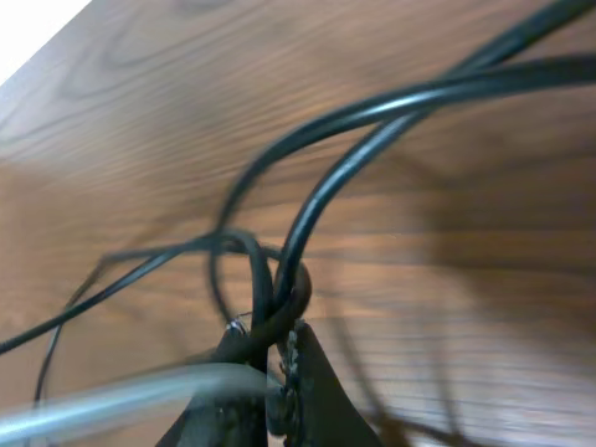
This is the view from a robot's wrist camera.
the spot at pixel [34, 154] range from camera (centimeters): 42.5
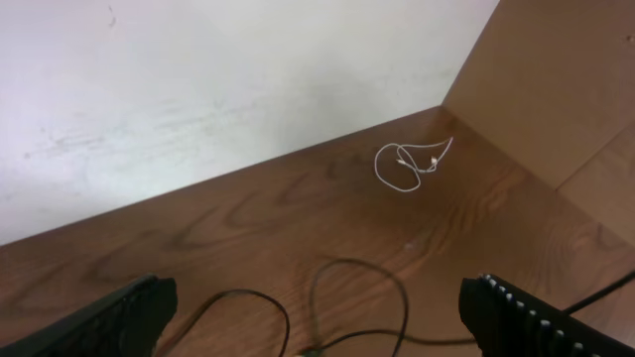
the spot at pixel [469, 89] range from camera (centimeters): 96.7
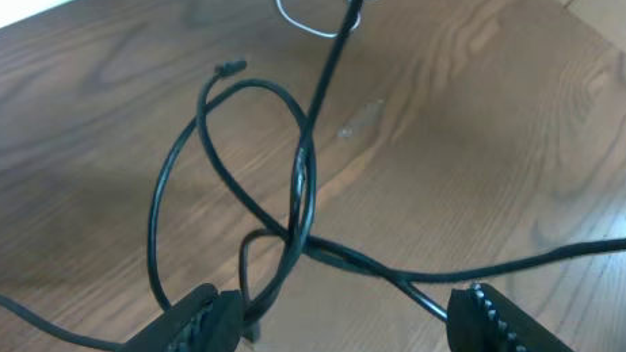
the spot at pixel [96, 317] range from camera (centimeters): 34.1
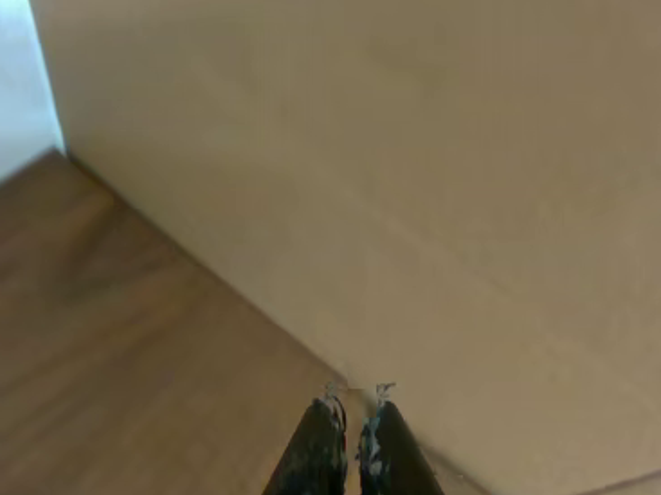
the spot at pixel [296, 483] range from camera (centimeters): 6.7
